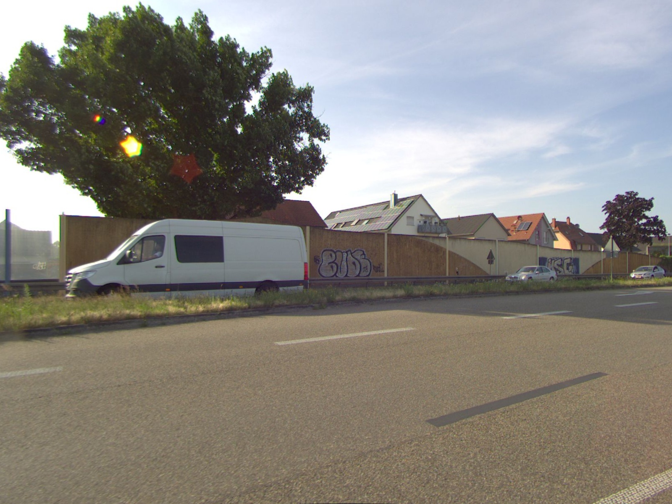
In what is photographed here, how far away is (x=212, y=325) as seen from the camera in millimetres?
8118

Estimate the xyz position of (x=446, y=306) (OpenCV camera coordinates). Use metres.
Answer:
(3.08, 1.46, 11.40)

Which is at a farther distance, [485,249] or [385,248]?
[485,249]

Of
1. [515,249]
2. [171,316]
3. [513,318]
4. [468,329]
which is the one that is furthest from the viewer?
[515,249]

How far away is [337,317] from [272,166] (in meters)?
17.5

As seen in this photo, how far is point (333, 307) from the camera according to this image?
10835 mm

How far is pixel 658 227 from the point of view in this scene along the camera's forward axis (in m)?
56.8

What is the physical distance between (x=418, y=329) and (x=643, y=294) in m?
13.3

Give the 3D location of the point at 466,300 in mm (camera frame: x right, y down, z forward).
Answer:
(4117, 1455, 12865)

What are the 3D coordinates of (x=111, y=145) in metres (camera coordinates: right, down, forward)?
(-12.58, -5.75, 23.75)

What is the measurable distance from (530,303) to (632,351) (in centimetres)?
617

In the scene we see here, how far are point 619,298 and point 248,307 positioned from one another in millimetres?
12884

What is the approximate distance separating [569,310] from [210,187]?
63.9 ft

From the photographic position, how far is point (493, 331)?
25.6 feet

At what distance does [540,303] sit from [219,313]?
9.19 meters

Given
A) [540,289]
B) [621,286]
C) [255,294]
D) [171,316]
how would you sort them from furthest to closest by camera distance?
1. [621,286]
2. [540,289]
3. [255,294]
4. [171,316]

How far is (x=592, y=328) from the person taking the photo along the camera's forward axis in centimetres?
827

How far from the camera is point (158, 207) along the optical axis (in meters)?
27.4

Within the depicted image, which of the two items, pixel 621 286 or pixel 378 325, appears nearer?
pixel 378 325

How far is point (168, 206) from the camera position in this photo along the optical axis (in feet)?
79.5

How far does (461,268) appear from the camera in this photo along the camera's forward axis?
3235 centimetres

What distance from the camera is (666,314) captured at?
10492mm
